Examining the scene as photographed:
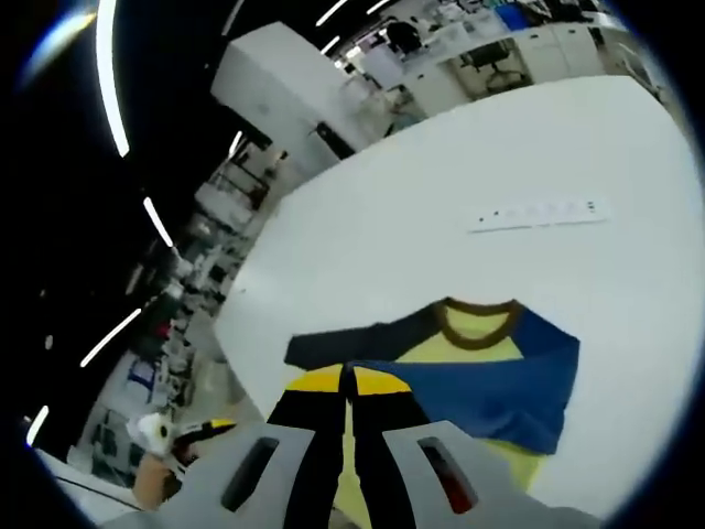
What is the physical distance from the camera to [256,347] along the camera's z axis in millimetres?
796

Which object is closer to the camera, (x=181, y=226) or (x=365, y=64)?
(x=365, y=64)

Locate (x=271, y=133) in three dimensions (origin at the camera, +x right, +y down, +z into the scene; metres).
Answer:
(-1.085, -1.861, 2.812)

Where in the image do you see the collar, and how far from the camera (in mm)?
[476,314], 312 mm

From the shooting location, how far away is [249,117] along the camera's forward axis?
8.609 feet

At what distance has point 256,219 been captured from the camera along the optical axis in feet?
17.350

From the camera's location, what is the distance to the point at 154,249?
14.372 ft

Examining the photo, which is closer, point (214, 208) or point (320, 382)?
point (320, 382)

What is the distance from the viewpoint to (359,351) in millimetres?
446

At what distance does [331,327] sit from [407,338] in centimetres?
22.2

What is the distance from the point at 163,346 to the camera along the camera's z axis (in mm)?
4377

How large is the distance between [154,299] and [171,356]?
60.42 inches

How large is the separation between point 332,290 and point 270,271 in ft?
1.901

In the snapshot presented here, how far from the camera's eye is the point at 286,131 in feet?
8.789

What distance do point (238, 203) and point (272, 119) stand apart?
3288 millimetres

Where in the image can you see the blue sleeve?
[485, 386]

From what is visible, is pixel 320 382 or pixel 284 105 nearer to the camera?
pixel 320 382

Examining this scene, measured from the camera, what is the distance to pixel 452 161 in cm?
54.3

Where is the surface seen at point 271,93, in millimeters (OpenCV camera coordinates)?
(-924, -2076, 2148)
